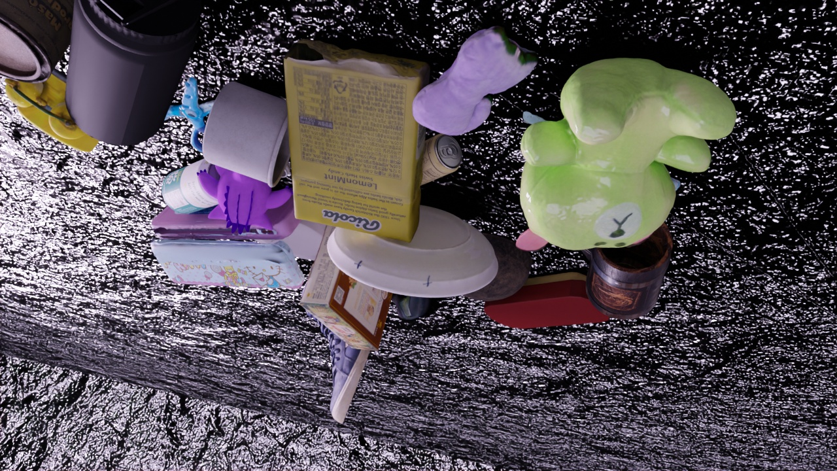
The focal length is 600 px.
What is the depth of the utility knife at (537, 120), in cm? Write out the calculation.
Edges: (522, 115), (679, 186)
Physical size across the line of sight ≈ 15.4 cm
Apparent size = √((679 − 522)² + (186 − 115)²) = 172 px
Depth = focal length × physical size / apparent size = 600 × 15.4 / 172 = 53.7 cm
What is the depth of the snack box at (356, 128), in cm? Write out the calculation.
Edges: (356, 49), (356, 230)
Physical size across the line of sight ≈ 16.3 cm
Apparent size = 230 − 49 = 181 px
Depth = focal length × physical size / apparent size = 600 × 16.3 / 181 = 54.0 cm
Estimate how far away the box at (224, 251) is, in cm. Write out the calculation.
Edges: (155, 234), (298, 224)
Physical size across the line of sight ≈ 18.2 cm
Apparent size = √((298 − 155)² + (234 − 224)²) = 143 px
Depth = focal length × physical size / apparent size = 600 × 18.2 / 143 = 76.4 cm
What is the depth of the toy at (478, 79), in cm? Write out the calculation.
Edges: (512, 40), (427, 128)
Physical size across the line of sight ≈ 9.5 cm
Apparent size = √((512 − 427)² + (128 − 40)²) = 122 px
Depth = focal length × physical size / apparent size = 600 × 9.5 / 122 = 46.7 cm
